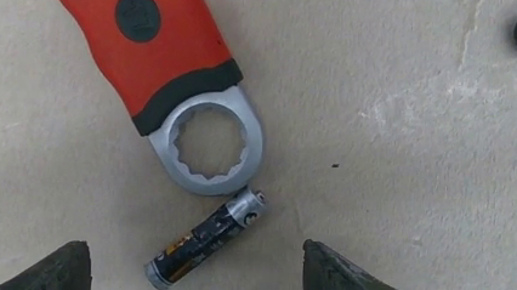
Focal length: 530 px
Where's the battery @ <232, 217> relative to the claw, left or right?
To center on the battery @ <232, 217>, the arm must translate right.
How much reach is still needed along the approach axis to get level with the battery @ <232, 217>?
The forward offset of the battery @ <232, 217> from the gripper's fingertips along the approach axis is 1 centimetre.
